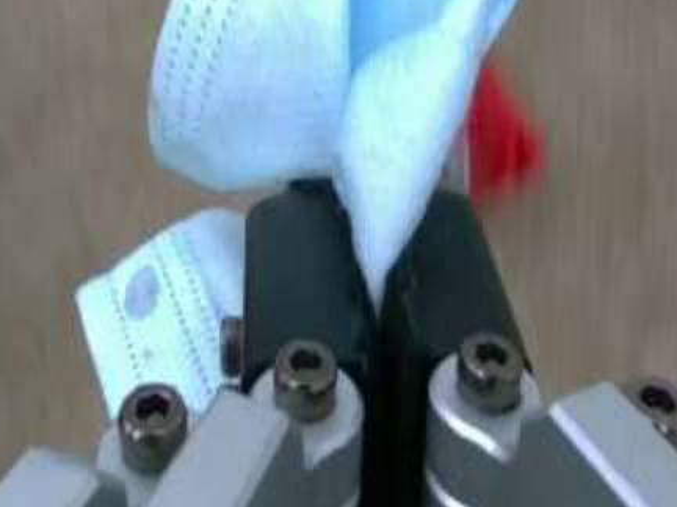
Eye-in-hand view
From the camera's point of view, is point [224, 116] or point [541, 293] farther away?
point [541, 293]
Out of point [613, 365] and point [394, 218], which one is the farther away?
point [613, 365]
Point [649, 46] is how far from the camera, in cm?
52.0 cm
